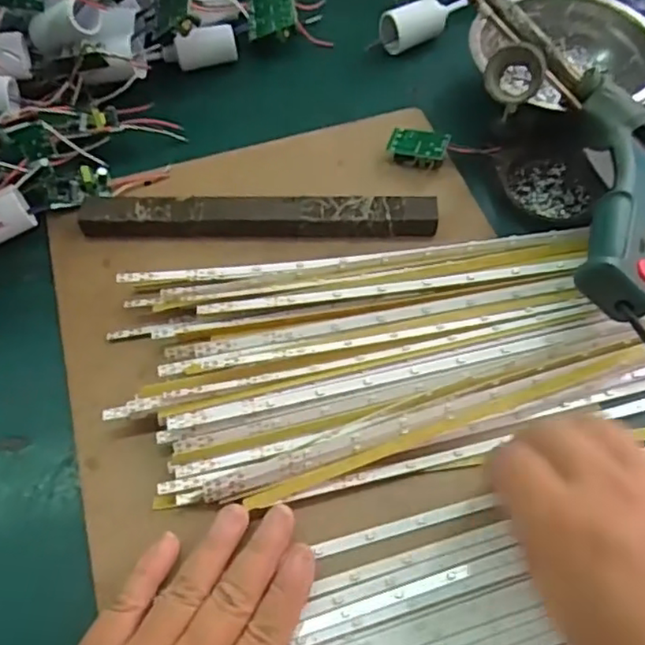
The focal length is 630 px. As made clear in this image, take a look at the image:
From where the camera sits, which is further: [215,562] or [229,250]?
[229,250]

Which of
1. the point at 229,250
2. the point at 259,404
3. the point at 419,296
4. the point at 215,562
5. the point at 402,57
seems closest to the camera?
the point at 215,562

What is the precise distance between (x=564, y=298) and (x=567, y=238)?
0.040 metres

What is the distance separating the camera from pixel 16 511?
0.309 metres

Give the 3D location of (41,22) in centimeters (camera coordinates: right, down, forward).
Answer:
(-18.2, -19.4, 40.7)

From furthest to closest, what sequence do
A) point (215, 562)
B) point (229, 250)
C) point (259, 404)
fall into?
point (229, 250), point (259, 404), point (215, 562)

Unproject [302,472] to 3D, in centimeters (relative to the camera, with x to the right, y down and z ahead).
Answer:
(-1.0, 7.3, 30.8)

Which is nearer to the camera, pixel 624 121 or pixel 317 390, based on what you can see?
pixel 317 390

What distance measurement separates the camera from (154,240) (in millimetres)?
391

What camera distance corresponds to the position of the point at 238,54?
1.566 feet

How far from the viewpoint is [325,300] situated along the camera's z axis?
0.349 m

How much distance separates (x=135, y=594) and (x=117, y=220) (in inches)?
8.37

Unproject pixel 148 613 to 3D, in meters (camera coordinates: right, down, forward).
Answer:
(-0.074, 0.123, 0.267)

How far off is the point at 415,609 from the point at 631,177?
0.251m

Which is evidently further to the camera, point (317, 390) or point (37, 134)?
point (37, 134)

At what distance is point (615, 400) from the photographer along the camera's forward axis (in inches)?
13.21

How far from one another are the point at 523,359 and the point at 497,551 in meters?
0.100

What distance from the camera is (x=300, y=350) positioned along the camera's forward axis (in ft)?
1.083

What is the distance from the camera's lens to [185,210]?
0.380 m

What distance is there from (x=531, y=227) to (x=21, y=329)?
30.8 centimetres

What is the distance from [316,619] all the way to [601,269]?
214 millimetres

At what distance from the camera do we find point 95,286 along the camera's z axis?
370mm

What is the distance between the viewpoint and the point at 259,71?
47.9 cm
